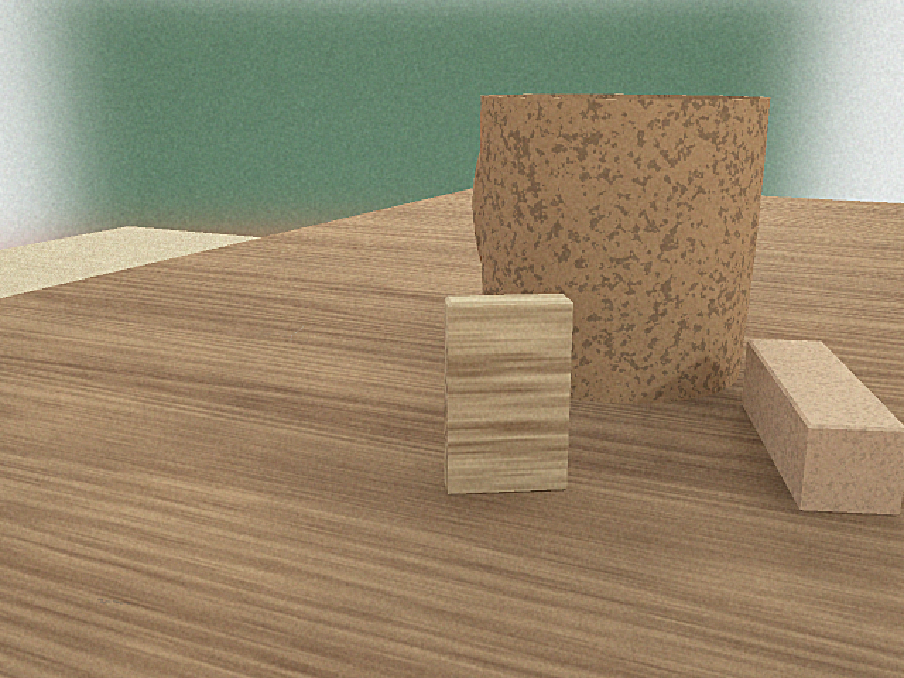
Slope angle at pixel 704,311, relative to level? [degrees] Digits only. 88
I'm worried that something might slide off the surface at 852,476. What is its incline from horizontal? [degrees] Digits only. 90
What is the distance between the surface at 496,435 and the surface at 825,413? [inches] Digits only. 3
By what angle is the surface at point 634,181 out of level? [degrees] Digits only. 89
